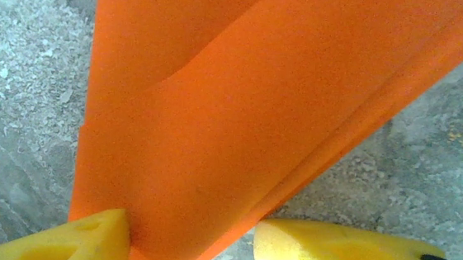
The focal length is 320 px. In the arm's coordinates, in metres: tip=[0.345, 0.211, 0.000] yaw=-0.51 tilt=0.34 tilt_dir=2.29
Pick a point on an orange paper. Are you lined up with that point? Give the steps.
Orange paper: at (254, 51)
Going straight down, the gripper lands at: (205, 223)
Offset right in the image ≈ 0.013 m
Offset up in the image ≈ 0.051 m
Image right, in the arm's axes = (cos(yaw), sin(yaw)) = (cos(-0.51), sin(-0.51)) = (0.873, -0.488)
Image up, in the arm's axes = (-sin(yaw), cos(yaw)) = (0.488, 0.873)
Move = offset right × image right + offset up × image up = 0.013 × (0.873, -0.488) + 0.051 × (0.488, 0.873) = (0.036, 0.038) m
New position = tip + move = (0.345, 0.211) + (0.036, 0.038) = (0.381, 0.249) m
Distance to move = √(0.036² + 0.038²) = 0.052 m
Lined up (within 0.02 m)? 0.052 ≥ 0.02, so no
